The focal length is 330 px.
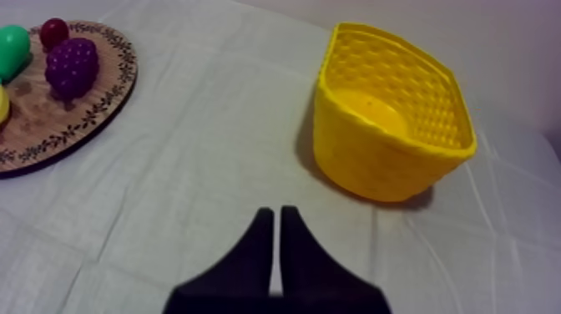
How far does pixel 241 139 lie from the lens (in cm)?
34.9

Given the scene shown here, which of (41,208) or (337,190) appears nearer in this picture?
(41,208)

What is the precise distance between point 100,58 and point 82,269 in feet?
0.926

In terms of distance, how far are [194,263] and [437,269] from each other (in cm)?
24.4

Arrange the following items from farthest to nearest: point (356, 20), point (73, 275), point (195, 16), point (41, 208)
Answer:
point (356, 20), point (195, 16), point (41, 208), point (73, 275)

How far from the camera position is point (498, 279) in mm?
317

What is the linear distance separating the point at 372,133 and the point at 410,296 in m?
0.163

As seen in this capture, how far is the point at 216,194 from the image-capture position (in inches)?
11.71

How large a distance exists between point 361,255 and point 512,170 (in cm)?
37.9

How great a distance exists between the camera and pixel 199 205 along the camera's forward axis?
0.285m

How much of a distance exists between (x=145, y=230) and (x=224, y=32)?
1.153ft

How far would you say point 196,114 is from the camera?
1.164 feet

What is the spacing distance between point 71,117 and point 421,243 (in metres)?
0.406

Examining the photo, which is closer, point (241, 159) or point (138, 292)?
point (138, 292)

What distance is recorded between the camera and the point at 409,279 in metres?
0.291

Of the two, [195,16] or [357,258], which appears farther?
[195,16]

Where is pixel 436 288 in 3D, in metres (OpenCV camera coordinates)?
(0.151, 0.134, 0.291)

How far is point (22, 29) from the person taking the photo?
0.997 ft

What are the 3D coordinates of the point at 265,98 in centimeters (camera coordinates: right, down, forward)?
(-3.0, -7.6, 40.4)

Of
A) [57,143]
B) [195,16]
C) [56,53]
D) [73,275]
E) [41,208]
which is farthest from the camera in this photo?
[195,16]

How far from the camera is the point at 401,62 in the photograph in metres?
0.420

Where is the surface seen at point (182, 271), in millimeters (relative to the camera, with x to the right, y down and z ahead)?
(-86, 92, 240)

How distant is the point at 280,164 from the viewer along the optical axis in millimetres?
342
